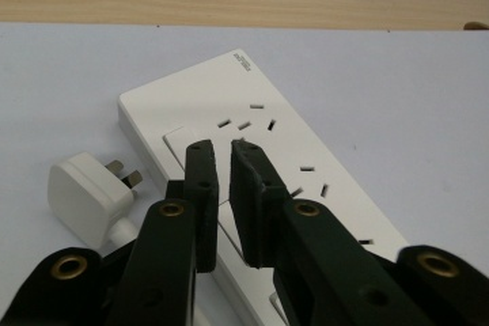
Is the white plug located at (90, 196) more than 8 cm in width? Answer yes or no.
no

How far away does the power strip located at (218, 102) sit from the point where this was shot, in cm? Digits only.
16.3

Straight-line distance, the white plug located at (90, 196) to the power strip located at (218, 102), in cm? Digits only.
8.4

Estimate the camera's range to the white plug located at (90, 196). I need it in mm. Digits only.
119

